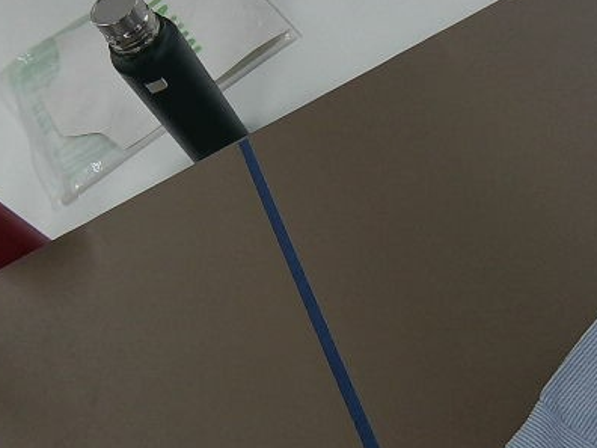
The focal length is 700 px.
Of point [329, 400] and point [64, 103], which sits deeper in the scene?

point [64, 103]

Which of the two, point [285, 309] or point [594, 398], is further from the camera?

point [285, 309]

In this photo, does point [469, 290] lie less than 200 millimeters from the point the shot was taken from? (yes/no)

no

